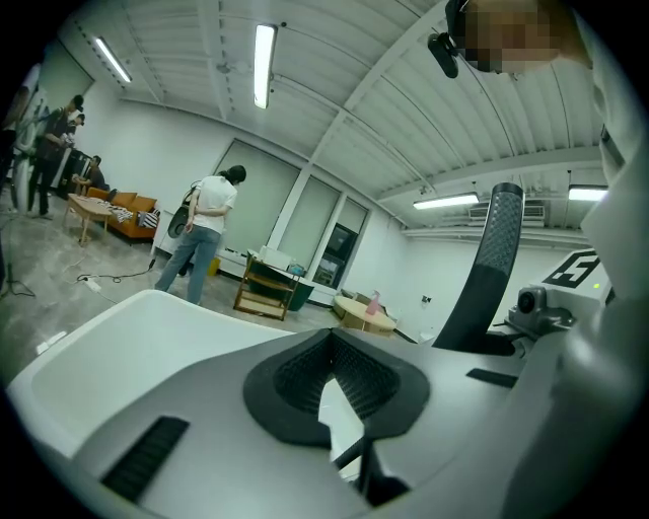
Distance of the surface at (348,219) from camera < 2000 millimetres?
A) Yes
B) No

B

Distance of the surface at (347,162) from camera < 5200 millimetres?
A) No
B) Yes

B

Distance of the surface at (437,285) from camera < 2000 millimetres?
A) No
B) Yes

A

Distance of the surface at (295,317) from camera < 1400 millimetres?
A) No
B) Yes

A

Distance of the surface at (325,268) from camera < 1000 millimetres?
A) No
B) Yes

A

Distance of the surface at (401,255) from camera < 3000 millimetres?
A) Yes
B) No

B

